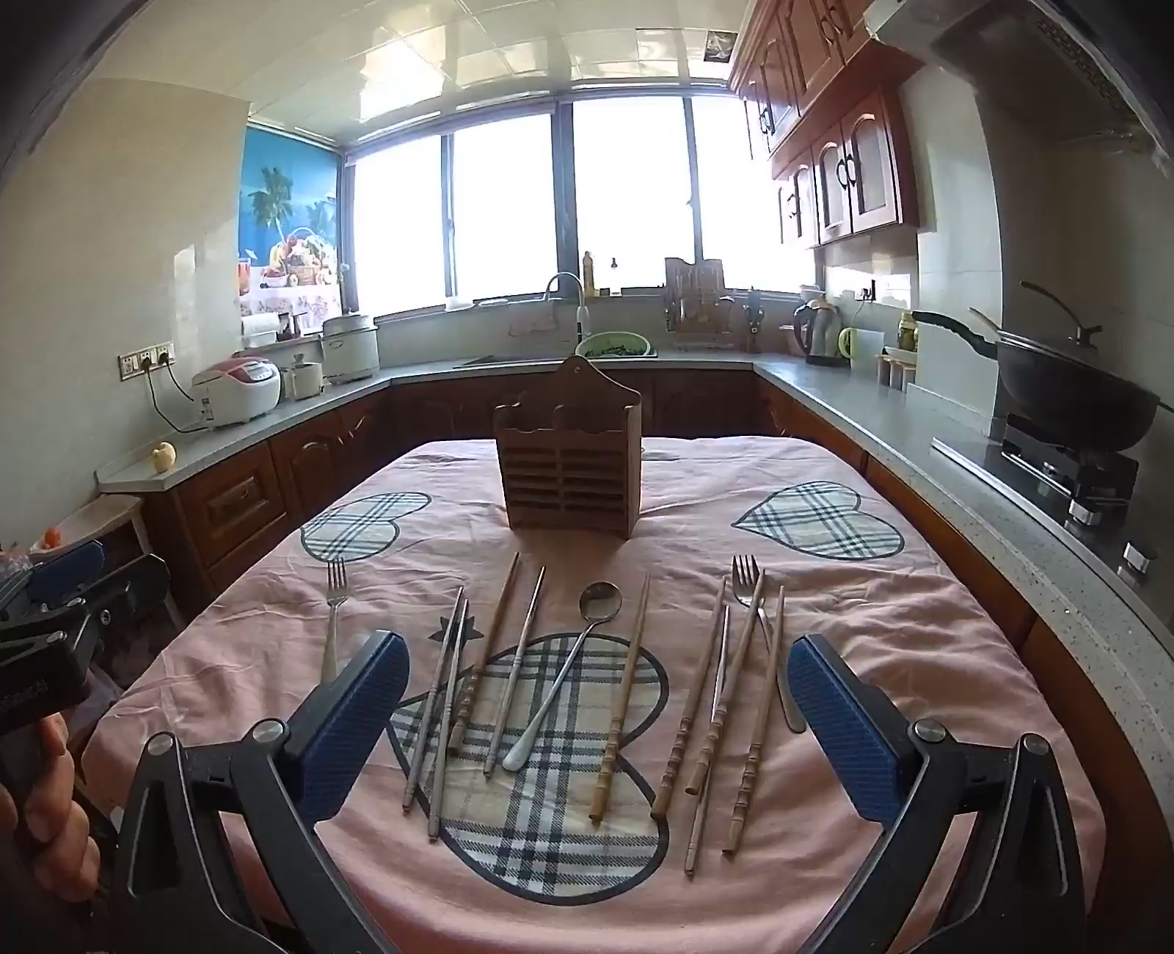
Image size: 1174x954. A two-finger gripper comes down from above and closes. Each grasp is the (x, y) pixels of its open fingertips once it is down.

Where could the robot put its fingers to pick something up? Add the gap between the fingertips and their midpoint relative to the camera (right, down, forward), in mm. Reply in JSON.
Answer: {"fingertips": [[569, 605], [633, 602]], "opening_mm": 52, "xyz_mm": [5, 83, 365]}

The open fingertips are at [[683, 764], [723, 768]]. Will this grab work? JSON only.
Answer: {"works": true}

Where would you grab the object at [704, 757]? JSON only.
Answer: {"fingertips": [[679, 759], [728, 771]]}

